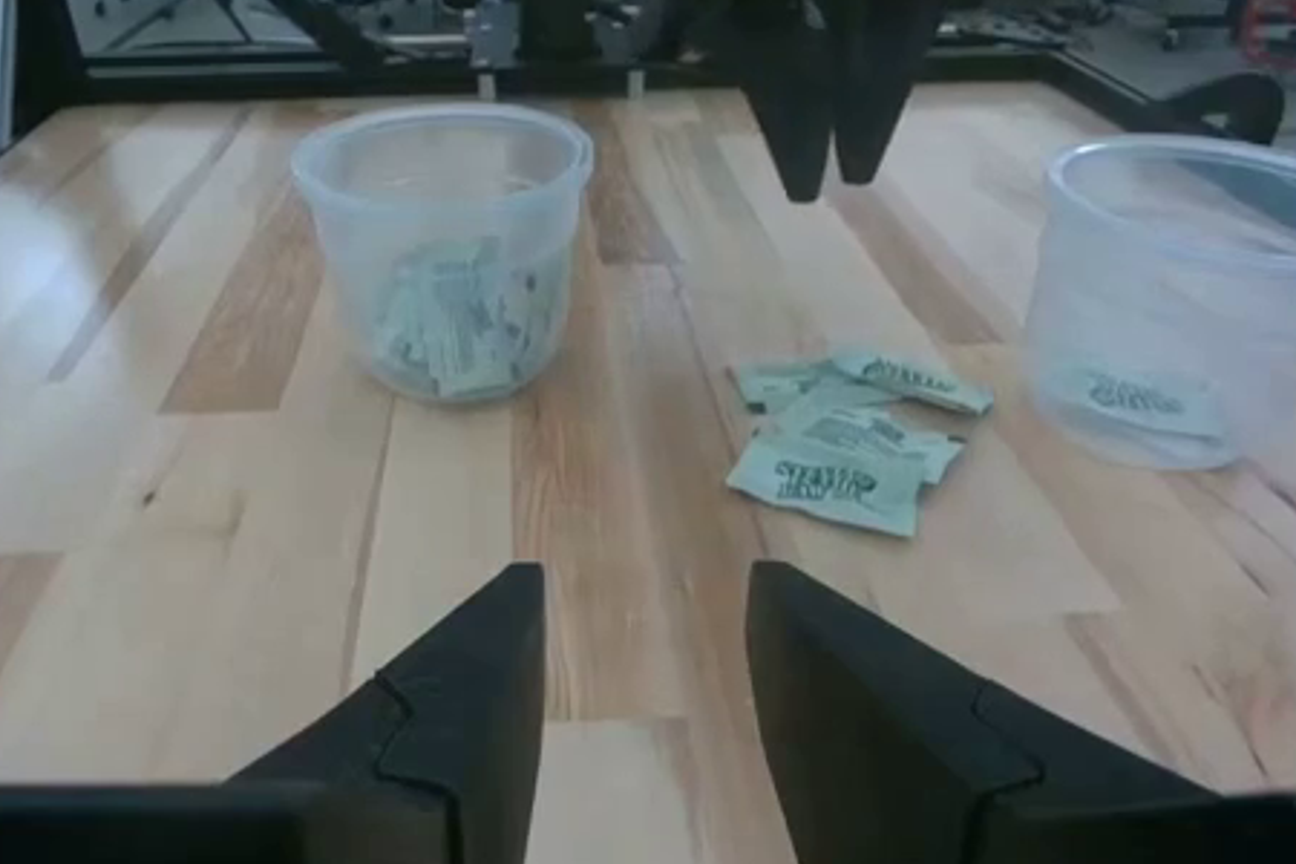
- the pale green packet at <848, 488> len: 5.8 centimeters.
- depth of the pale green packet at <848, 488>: 30.9 centimeters.
